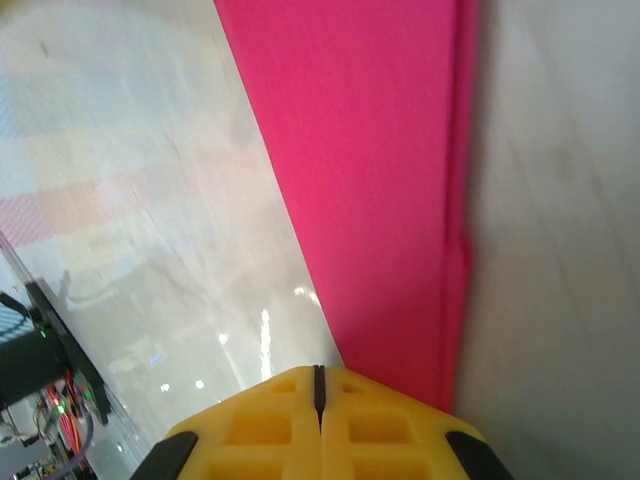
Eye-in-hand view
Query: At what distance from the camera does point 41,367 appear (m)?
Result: Estimated at 0.385 metres.
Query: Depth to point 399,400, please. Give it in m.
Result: Roughly 0.073 metres.
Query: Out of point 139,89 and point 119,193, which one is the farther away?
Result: Point 119,193 is deeper.
